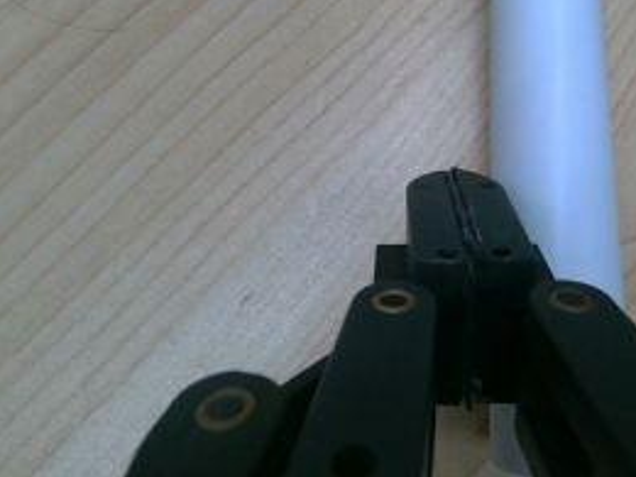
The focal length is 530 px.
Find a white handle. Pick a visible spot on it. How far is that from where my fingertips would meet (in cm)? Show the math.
Where the fingertips would meet: at (439, 221), depth ≈ 11.4 cm
White handle: at (554, 113), depth ≈ 11.2 cm
Ahead = object depth - fingertip depth = 11.2 - 11.4 = -0.2 cm
Right of the fingertips ≈ 2.4 cm
Down from the fingertips ≈ -2.3 cm
Distance = sqrt(ahead^2 + right^2 + down^2) = sqrt((-0.2)^2 + 2.4^2 + (-2.3)^2) = 3.3 cm
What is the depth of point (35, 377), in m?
0.112
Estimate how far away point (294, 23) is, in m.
0.134
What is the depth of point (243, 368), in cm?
11.2
